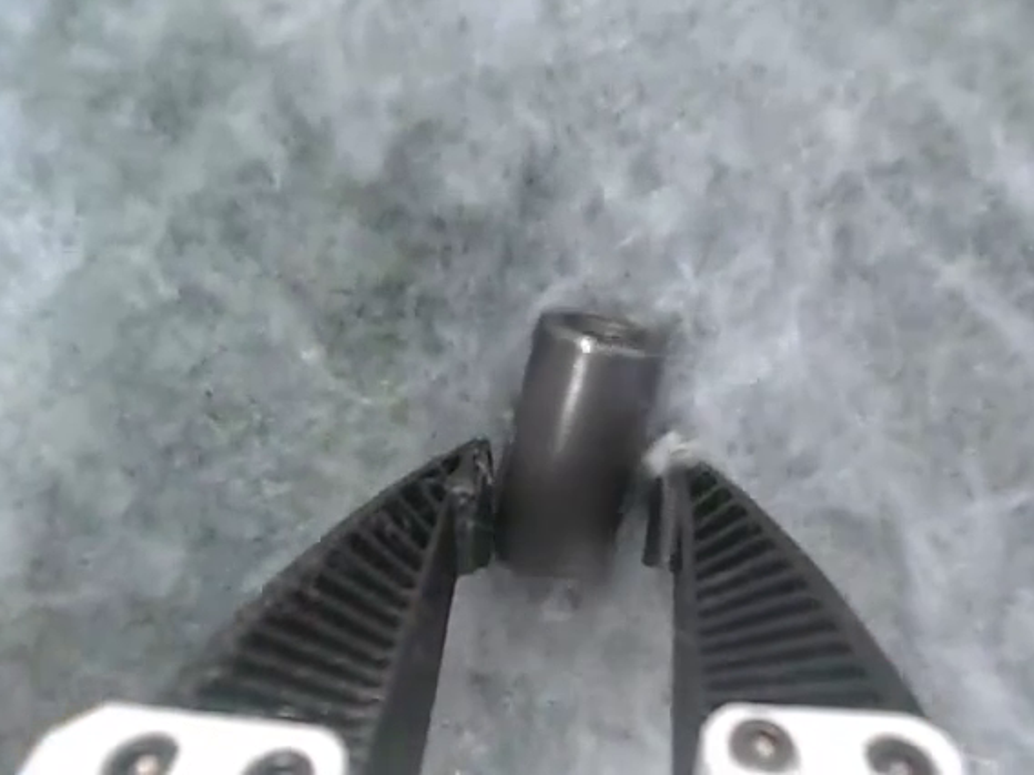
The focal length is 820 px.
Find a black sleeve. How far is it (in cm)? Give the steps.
Position in the image: (581, 413)
Opposite edges: (540, 576), (608, 317)
Size in the image = sqrt((608 - 540)^2 + (576 - 317)^2) = 268 px
Physical size ≈ 4.0 cm
Distance = focal length * physical size / size in the image = 820 * 4.0 / 268 = 12.2 cm
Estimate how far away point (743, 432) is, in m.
0.126
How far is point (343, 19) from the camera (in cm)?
11.5
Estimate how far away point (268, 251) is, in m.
0.121
